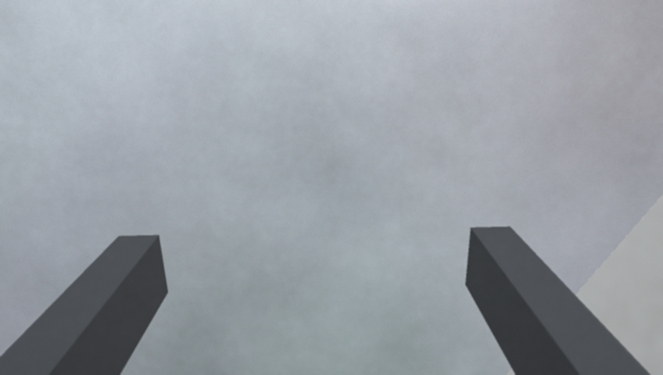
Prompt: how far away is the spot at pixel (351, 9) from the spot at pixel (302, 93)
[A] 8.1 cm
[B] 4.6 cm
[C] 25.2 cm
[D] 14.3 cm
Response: [B] 4.6 cm

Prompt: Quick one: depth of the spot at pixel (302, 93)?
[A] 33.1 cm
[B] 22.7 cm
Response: [B] 22.7 cm

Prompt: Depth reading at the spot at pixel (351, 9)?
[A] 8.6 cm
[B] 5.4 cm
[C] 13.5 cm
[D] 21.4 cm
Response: [D] 21.4 cm

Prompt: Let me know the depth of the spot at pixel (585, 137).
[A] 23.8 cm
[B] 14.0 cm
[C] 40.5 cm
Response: [A] 23.8 cm

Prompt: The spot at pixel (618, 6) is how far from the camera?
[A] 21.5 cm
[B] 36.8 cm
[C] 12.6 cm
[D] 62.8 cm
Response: [A] 21.5 cm

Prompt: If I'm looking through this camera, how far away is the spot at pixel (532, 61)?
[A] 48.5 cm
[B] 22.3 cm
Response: [B] 22.3 cm

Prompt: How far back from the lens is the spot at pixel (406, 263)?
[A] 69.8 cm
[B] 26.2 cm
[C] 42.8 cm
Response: [B] 26.2 cm

